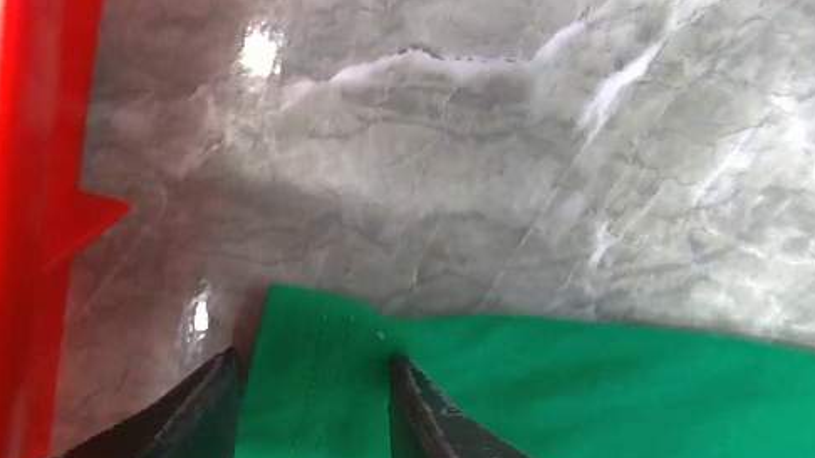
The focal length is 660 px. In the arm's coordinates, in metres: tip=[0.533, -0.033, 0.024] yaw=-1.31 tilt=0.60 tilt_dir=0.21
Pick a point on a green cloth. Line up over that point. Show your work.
Green cloth: at (628, 410)
Going straight down, the gripper lands at: (314, 362)
Gap right in the image ~ 0.076 m
Gap up in the image ~ -0.011 m
Image right, in the arm's axes = (cos(yaw), sin(yaw)) = (cos(-1.31), sin(-1.31)) = (0.258, -0.966)
Image up, in the arm's axes = (-sin(yaw), cos(yaw)) = (0.966, 0.258)
Move = gap right * image right + gap up * image up = 0.076 * (0.258, -0.966) + (-0.011) * (0.966, 0.258) = (0.009, -0.076) m
New position = tip + move = (0.533, -0.033) + (0.009, -0.076) = (0.542, -0.109) m
Length of the move = sqrt(0.009**2 + (-0.076)**2) = 0.077 m
Already lined up (within 0.02 m)? 0.077 >= 0.02, so no
